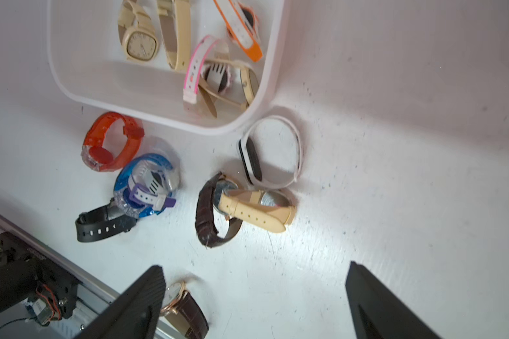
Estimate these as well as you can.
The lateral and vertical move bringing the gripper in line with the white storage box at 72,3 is 21.5 cm to the left and 11.9 cm up.
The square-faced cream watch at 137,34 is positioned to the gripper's left.
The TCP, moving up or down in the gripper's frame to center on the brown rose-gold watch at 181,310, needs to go 17.3 cm down.
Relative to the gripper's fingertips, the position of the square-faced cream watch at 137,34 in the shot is higher.
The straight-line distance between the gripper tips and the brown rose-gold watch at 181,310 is 21.2 cm.
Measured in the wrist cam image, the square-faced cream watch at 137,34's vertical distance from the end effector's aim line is 8.9 cm up.
